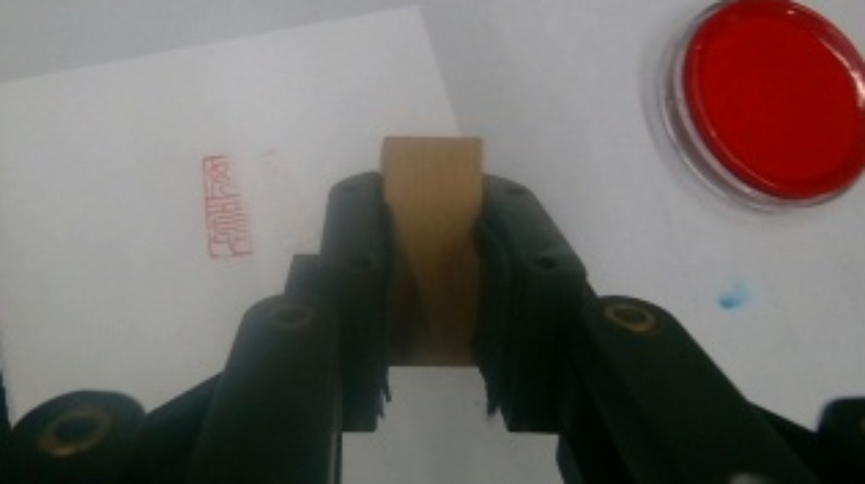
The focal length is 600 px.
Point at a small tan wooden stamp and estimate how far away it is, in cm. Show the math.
Location: (431, 272)
Opposite edges: (432, 138), (432, 365)
Size in the image = 365 − 138 = 227 px
True size ≈ 3.7 cm
Distance from the camera = focal length × true size ÷ size in the image = 600 × 3.7 ÷ 227 = 9.8 cm
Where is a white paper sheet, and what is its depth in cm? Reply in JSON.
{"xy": [124, 332], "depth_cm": 17.0}
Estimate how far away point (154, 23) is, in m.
0.191
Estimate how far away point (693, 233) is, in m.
0.207
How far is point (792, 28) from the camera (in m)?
0.217
